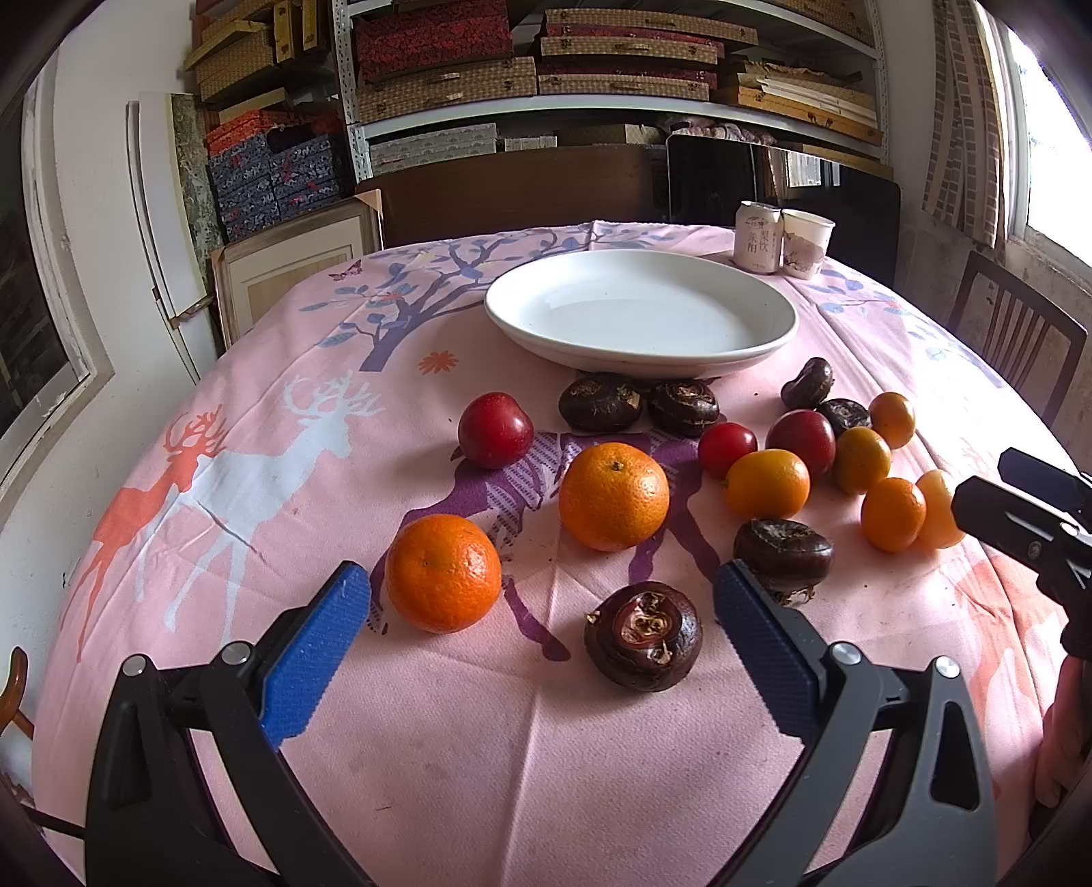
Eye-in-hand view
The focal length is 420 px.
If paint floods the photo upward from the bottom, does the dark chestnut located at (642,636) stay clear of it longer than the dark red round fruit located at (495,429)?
no

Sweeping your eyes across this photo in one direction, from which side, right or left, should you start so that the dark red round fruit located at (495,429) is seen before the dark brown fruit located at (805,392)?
left

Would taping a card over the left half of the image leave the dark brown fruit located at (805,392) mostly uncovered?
yes

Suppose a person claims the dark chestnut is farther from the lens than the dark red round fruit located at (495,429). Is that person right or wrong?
wrong

